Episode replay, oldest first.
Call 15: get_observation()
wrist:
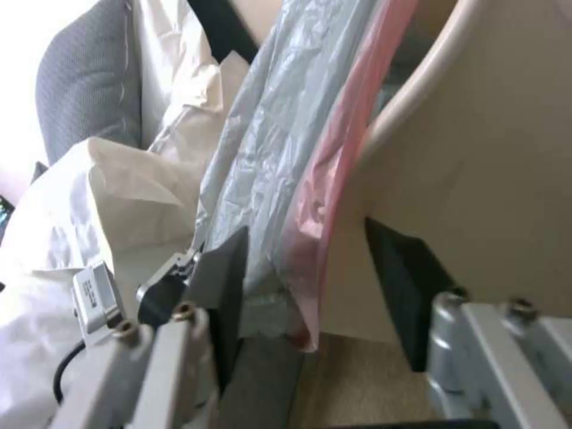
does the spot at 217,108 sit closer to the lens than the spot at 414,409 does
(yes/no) no
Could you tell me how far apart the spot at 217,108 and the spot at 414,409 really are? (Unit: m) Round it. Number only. 0.58
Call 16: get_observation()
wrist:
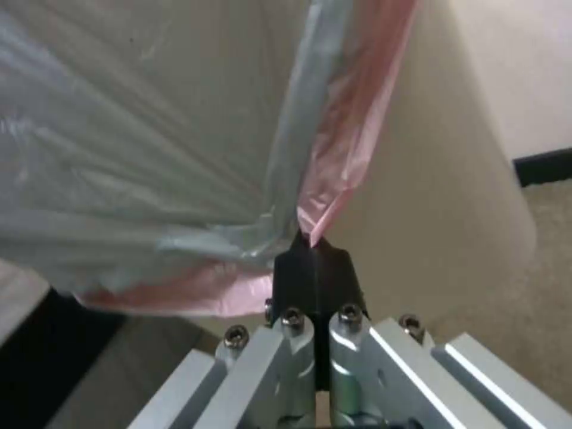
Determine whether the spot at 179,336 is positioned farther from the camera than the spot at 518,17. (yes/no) yes
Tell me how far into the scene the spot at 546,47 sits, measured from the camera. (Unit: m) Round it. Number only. 0.49
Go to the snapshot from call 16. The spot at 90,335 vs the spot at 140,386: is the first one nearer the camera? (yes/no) yes
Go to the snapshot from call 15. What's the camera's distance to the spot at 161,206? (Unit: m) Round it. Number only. 0.40
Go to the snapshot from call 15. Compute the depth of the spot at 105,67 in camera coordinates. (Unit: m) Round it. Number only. 0.62
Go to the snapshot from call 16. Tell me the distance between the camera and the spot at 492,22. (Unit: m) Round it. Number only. 0.51
